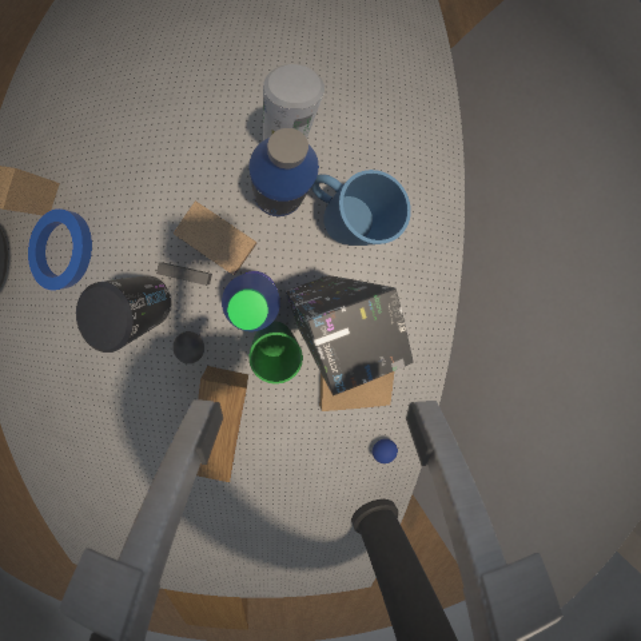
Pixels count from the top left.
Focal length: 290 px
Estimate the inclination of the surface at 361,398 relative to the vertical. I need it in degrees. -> 90°
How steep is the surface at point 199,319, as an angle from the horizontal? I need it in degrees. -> 0°
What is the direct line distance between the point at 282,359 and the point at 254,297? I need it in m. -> 0.15 meters
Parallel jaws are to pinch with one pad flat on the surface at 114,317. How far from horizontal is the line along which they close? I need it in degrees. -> 90°
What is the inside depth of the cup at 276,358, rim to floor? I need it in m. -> 0.08 meters
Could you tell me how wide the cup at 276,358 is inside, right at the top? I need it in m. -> 0.05 meters
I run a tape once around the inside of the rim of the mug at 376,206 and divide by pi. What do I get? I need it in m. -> 0.07 meters
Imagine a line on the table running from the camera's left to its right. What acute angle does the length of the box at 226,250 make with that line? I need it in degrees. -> 36°
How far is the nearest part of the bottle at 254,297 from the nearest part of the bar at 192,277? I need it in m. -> 0.03 meters
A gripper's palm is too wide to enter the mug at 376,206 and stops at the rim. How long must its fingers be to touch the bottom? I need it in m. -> 0.09 meters
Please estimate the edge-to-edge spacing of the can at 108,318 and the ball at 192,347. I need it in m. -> 0.03 meters
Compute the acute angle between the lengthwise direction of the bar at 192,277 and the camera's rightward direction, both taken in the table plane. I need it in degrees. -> 16°
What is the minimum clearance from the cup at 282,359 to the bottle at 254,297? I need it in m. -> 0.01 meters
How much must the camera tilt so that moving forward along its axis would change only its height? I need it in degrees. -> 15°
